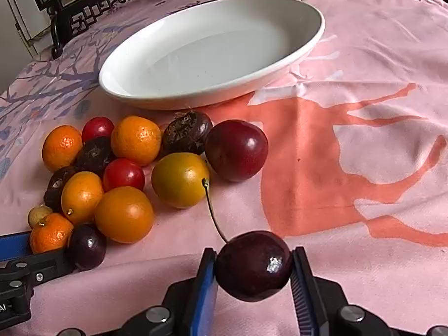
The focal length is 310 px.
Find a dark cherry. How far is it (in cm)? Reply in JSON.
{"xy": [253, 266], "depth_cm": 10.6}
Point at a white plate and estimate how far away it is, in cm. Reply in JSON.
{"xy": [212, 52], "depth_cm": 32.8}
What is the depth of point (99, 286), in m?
0.155
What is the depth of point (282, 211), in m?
0.182
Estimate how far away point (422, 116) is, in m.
0.206
